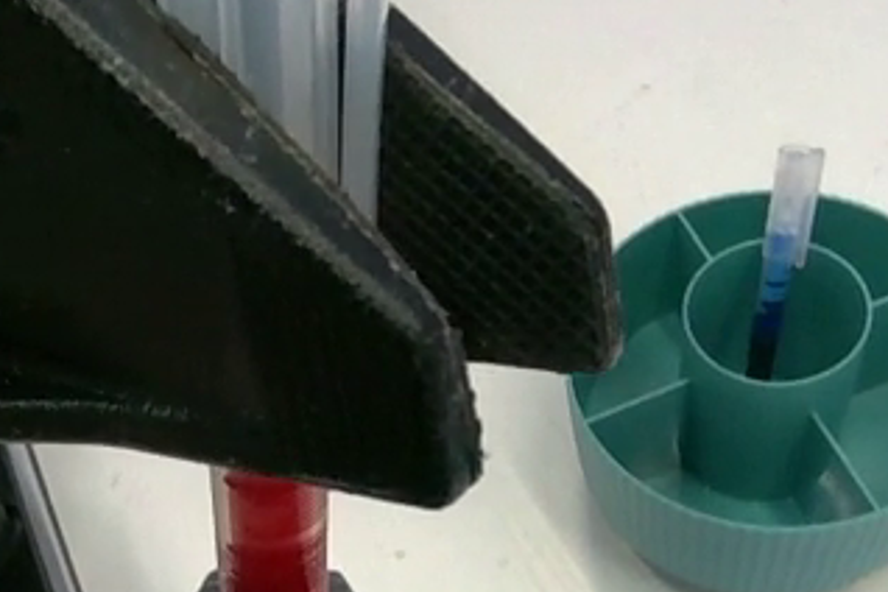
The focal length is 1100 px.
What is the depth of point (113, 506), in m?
0.564
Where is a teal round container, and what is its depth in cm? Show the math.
Position in the image: (777, 487)
Endpoints: (706, 589), (851, 205)
Span in pixels = sqrt((851 - 706)^2 + (589 - 205)^2) = 410 px
Real span ≈ 16.0 cm
Distance = focal length * real span / span in pixels = 1100 * 16.0 / 410 = 42.9 cm
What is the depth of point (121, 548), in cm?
55.1
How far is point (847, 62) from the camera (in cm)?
57.0
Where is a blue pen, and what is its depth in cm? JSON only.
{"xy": [802, 163], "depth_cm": 36.8}
